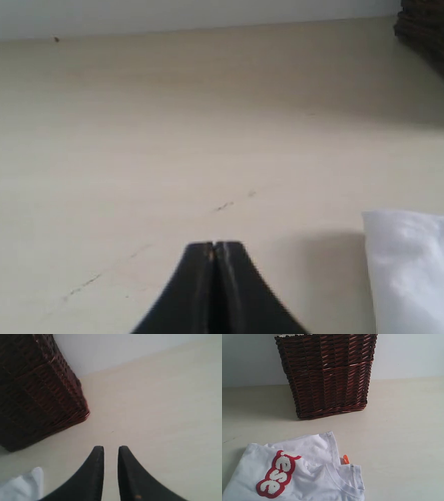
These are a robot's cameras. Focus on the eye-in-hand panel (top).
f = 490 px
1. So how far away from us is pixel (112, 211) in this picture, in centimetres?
I'd estimate 38.8 cm.
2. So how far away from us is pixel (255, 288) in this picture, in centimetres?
I'd estimate 9.3 cm.
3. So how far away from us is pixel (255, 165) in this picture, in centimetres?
I'd estimate 42.2 cm.
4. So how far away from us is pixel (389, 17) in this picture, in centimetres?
I'd estimate 64.7 cm.
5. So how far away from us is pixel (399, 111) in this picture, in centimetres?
I'd estimate 47.4 cm.
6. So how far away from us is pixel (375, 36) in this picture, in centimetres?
I'd estimate 60.4 cm.
